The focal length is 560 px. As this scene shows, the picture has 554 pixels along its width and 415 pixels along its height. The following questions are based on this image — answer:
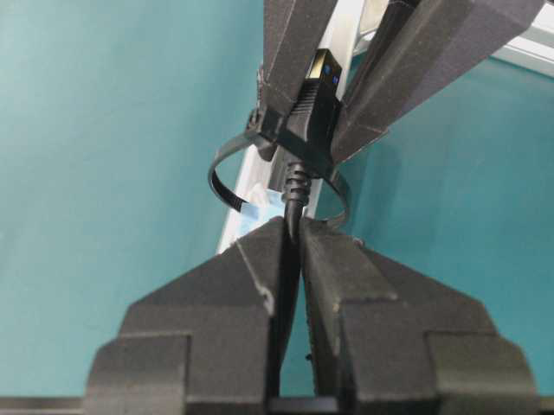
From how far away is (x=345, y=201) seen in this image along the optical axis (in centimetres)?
15.2

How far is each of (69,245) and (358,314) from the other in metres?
0.159

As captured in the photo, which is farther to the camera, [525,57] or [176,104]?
[525,57]

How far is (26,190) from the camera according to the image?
0.215 meters

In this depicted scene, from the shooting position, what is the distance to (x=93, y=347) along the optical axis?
202mm

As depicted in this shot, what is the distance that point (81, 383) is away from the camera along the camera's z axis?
19.8cm

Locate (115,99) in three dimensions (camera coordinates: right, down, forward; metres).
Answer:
(-0.065, -0.048, 0.232)

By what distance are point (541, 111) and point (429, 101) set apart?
0.056m

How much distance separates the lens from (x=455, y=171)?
0.250 meters

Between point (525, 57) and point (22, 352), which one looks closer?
point (22, 352)

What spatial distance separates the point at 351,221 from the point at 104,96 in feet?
0.375

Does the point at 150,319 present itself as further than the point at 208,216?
No

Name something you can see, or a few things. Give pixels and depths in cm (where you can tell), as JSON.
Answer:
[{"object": "pale-blue fitting", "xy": [260, 213], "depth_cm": 18.9}, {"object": "wire", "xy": [295, 193]}]

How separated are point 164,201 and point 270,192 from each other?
5.2cm

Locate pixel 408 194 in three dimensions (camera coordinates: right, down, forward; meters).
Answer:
(0.058, -0.009, 0.242)

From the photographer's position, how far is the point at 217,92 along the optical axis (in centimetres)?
24.1

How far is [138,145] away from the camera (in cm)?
22.8

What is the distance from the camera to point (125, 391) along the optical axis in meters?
0.066
